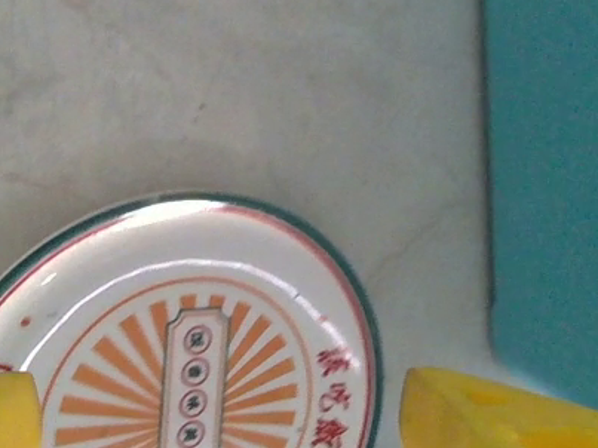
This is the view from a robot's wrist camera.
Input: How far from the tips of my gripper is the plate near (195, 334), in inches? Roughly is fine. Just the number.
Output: 5
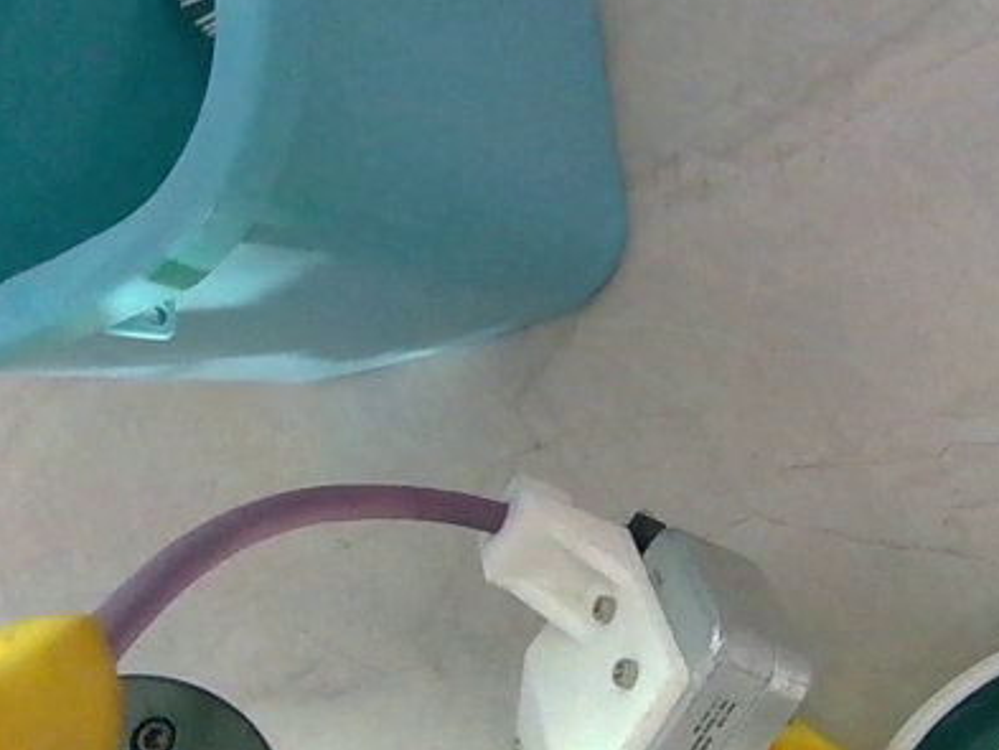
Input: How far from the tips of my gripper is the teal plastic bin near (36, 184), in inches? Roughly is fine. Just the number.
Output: 13
